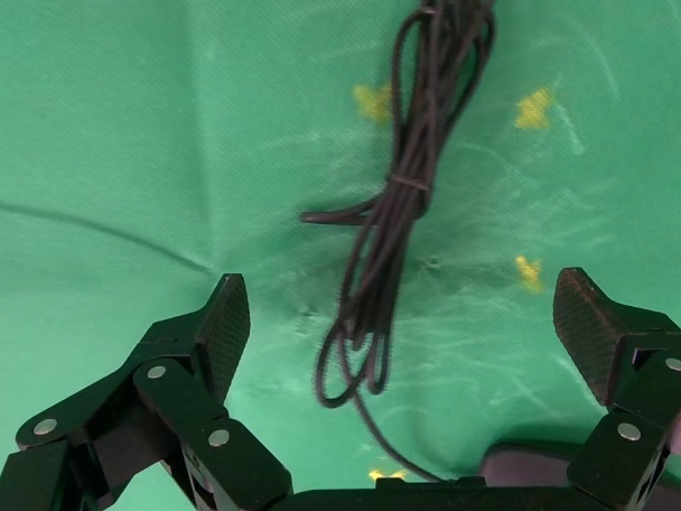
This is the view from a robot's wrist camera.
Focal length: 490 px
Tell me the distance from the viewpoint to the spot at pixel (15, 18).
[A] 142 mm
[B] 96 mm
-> A
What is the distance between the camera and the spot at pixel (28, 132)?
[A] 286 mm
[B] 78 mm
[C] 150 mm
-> C
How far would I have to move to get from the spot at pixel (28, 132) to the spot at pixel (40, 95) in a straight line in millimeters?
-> 12 mm
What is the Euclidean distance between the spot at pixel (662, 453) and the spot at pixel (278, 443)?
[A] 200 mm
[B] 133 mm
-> B
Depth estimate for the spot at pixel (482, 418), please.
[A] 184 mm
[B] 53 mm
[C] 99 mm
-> A
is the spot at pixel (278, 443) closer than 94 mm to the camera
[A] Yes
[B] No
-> B
